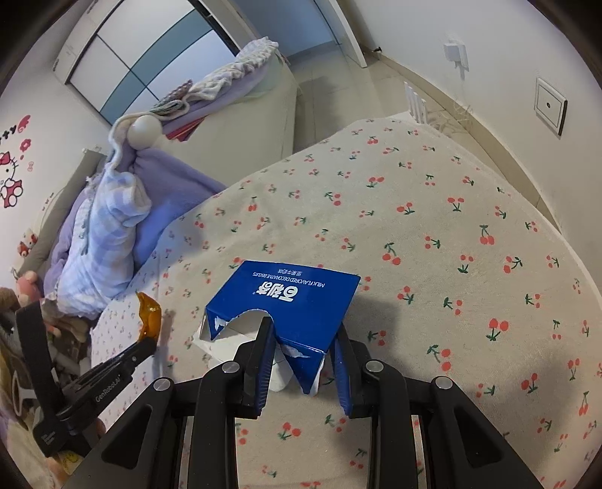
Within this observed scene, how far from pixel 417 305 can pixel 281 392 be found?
0.357 feet

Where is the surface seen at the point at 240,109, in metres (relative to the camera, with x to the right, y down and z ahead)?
(-0.153, -0.384, 0.466)

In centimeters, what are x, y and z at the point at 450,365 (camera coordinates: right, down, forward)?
(8.6, 5.8, 10.7)

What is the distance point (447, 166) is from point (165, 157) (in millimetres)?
327

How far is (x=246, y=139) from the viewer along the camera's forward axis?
0.468m

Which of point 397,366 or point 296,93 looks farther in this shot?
point 296,93

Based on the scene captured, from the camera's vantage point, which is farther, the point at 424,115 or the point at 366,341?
the point at 424,115

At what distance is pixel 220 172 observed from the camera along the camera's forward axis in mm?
344

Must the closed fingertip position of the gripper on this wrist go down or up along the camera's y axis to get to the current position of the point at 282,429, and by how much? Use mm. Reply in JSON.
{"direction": "down", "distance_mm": 76}

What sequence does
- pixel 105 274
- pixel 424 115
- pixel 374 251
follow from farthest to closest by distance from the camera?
pixel 424 115 > pixel 105 274 > pixel 374 251

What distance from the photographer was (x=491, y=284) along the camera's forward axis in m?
0.114

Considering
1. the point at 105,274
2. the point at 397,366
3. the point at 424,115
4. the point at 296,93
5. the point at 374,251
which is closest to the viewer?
the point at 397,366

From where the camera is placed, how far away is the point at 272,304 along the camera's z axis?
0.121 meters

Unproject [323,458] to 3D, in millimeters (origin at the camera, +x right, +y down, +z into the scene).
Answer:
(13, 123, 109)

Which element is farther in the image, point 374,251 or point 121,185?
point 121,185

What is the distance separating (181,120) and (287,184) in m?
0.244

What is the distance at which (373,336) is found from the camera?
0.447ft

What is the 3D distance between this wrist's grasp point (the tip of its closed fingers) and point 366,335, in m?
0.041

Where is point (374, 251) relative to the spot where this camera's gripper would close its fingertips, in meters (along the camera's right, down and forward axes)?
(0.051, -0.047, 0.035)

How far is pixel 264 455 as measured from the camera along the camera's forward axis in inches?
4.87

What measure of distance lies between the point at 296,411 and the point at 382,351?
0.229 ft

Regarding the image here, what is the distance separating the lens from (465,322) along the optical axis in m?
0.114

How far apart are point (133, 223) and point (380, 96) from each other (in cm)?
121.5

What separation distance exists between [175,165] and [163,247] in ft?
0.390

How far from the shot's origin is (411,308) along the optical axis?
5.28 inches

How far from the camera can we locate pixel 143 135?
0.213m

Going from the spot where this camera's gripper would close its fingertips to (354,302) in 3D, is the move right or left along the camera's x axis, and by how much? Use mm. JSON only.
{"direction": "right", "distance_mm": 34}
